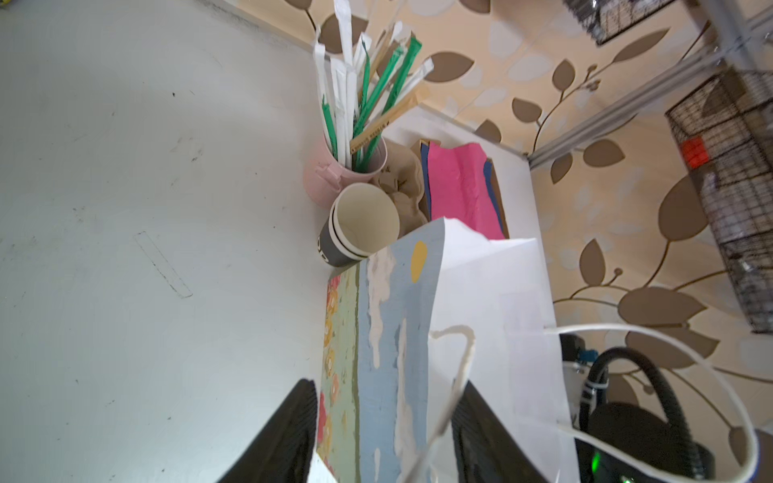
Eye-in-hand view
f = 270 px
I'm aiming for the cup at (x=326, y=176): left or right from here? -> left
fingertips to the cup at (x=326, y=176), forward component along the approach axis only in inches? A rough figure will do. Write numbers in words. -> twelve inches
